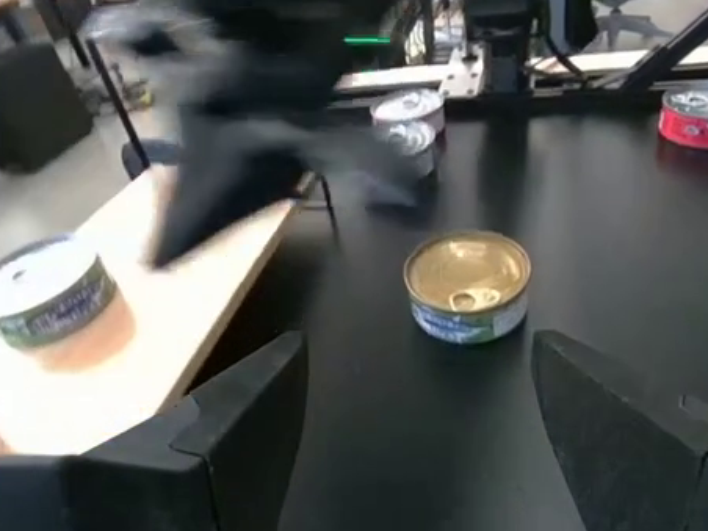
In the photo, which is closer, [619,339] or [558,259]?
[619,339]

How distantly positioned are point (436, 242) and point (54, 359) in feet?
0.897

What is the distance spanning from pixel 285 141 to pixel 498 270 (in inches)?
7.80

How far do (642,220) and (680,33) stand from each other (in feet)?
0.890

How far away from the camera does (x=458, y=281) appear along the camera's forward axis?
1.131ft

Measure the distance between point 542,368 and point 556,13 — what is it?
1.833ft

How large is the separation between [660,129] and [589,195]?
0.137 metres

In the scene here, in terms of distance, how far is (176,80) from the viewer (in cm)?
21.3

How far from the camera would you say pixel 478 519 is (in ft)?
0.822

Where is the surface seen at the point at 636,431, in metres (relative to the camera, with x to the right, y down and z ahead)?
(0.040, 0.023, 0.068)

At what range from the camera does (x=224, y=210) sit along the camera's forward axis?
0.219 m

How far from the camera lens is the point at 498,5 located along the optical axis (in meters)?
0.519

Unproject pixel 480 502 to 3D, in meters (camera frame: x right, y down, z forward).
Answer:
(0.065, 0.122, 0.257)

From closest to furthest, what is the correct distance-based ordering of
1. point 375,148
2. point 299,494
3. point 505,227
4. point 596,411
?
point 596,411
point 375,148
point 299,494
point 505,227

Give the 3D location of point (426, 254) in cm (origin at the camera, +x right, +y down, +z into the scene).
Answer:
(5.4, -0.8, 37.1)

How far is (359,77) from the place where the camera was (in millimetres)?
757

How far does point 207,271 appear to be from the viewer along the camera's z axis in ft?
1.268

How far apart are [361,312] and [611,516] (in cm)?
30.9

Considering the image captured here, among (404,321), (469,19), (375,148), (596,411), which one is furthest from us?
(469,19)

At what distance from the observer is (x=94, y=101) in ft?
11.785

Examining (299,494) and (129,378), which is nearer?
(299,494)

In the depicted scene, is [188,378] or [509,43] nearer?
[188,378]

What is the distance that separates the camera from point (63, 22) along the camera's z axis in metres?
3.583
